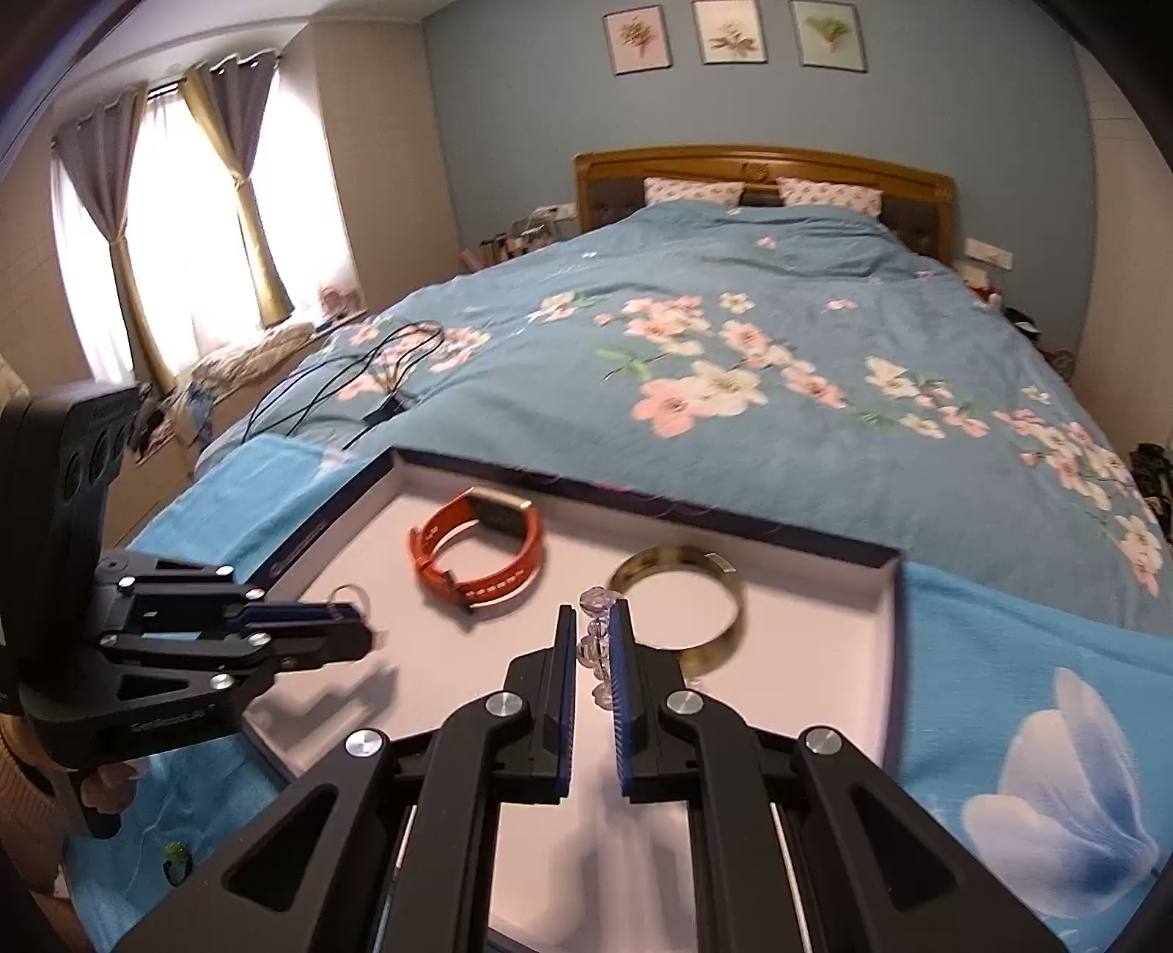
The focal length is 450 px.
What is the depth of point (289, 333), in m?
1.748
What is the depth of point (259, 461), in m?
0.364
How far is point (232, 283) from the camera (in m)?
1.588
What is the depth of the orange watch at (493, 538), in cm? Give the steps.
Physical size ≈ 6.5 cm
Opposite edges: (426, 586), (536, 508)
Size in the image = √((536 − 426)² + (586 − 508)²) = 135 px
Depth = focal length × physical size ÷ size in the image = 450 × 6.5 ÷ 135 = 21.7 cm
